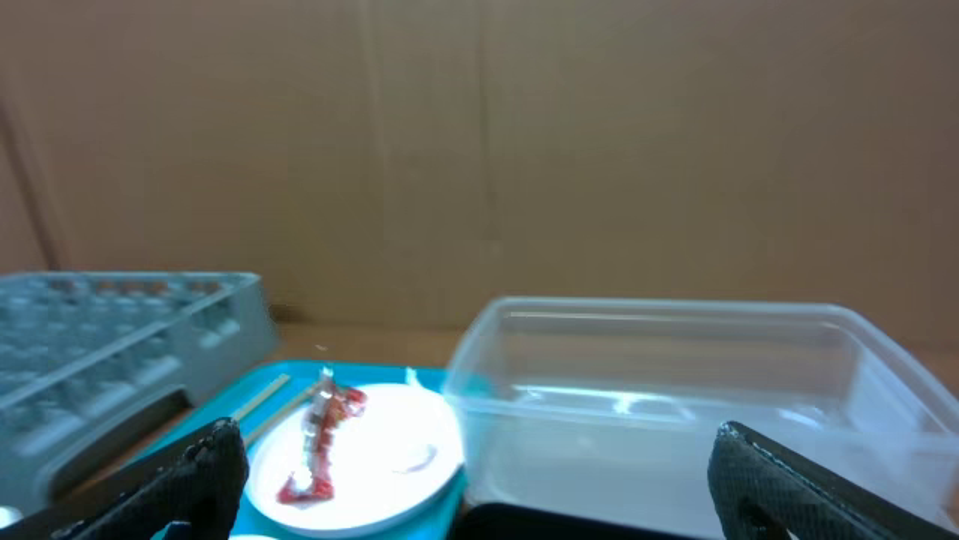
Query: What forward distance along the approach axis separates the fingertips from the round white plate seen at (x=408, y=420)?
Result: About 297 mm.
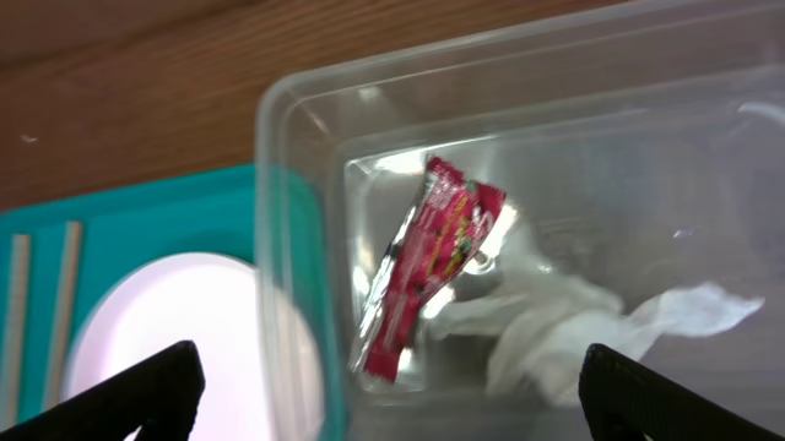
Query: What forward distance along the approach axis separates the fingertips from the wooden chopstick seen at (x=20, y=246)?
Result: About 213 mm.
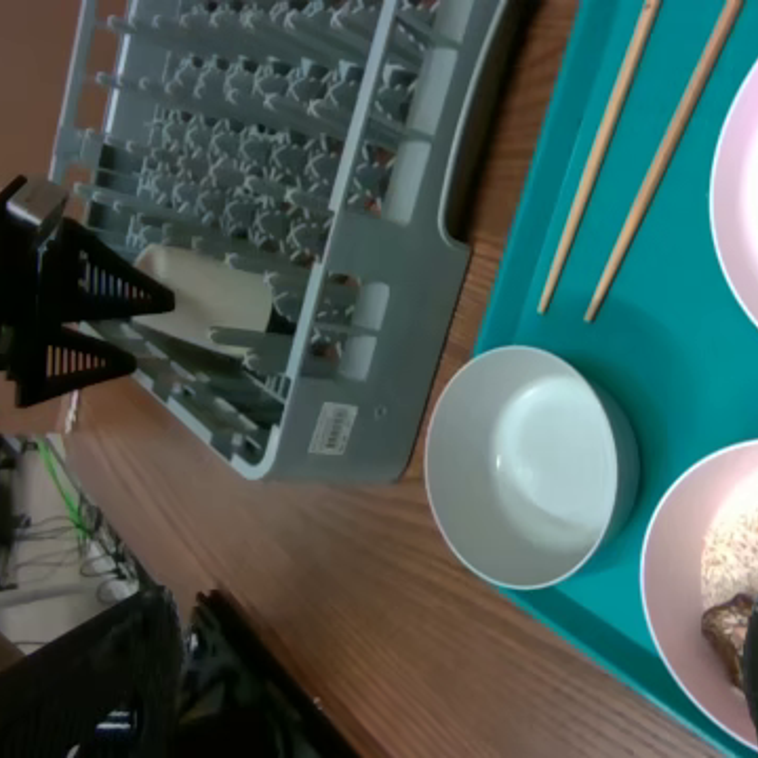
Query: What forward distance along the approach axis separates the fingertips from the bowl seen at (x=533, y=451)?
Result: About 261 mm.
